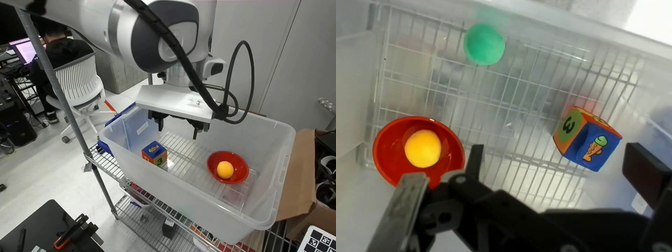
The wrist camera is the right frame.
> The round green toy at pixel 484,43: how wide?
Around 62 mm.
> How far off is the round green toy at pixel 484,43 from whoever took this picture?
Around 378 mm.
